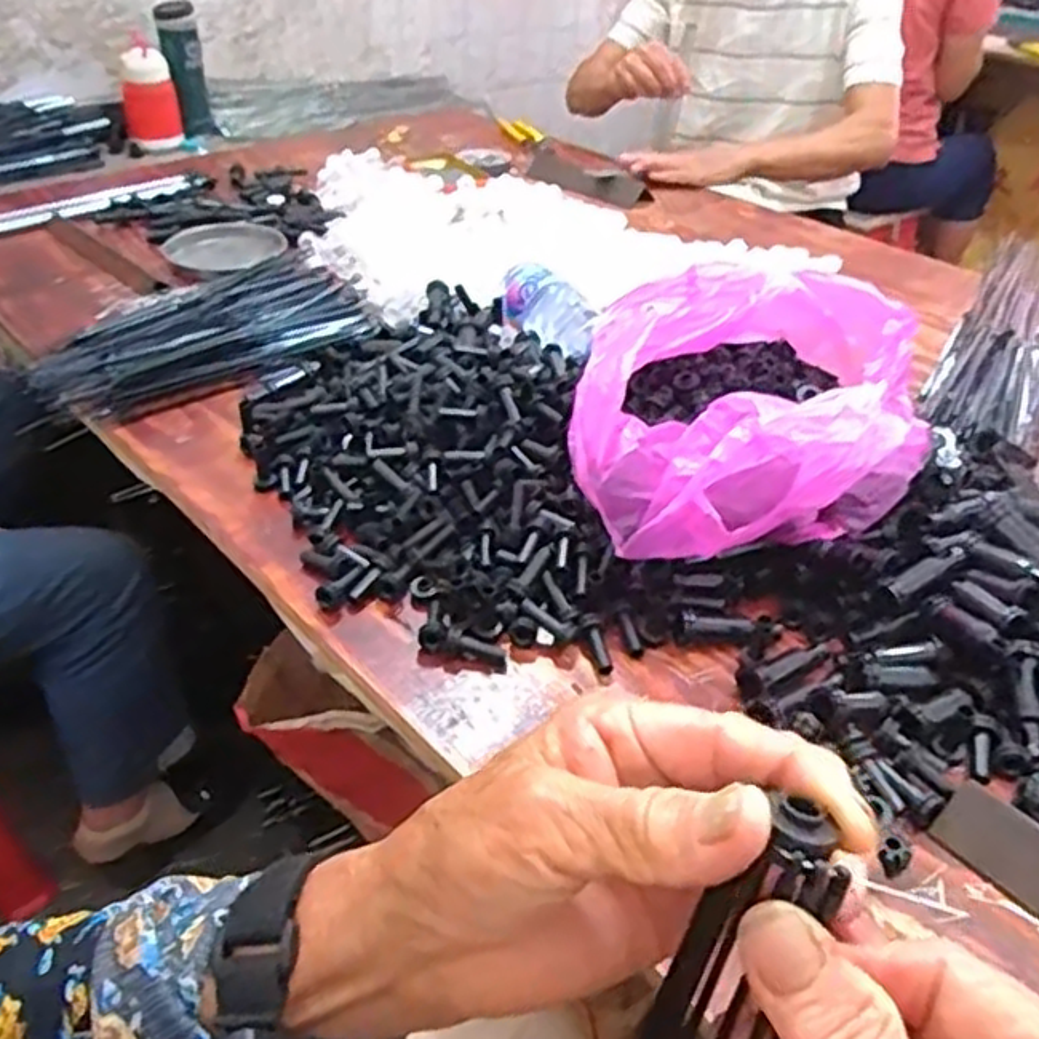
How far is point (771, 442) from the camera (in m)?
0.585
